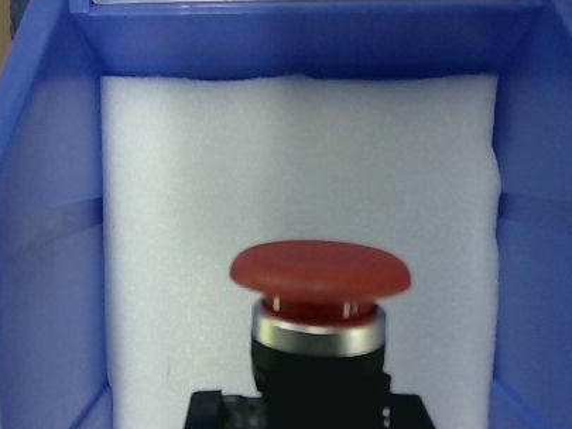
I'm trying to figure out if the surface at (270,146) or the red button at pixel (319,318) is closer to the camera. Which? Answer: the red button at pixel (319,318)
how much farther is the surface at (184,0) compared to the surface at (335,282)
Answer in centimetres. Answer: 9.7 cm
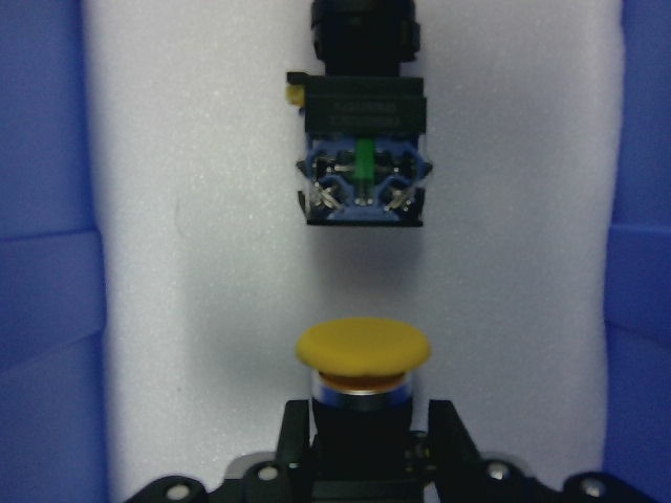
I'm trying to figure out if the yellow button at pixel (363,349) or the surface at (416,266) is closer to the camera. Which? Answer: the yellow button at pixel (363,349)
how much farther is the surface at (600,38) compared to the surface at (429,445)
Answer in centimetres. Answer: 2.1 cm
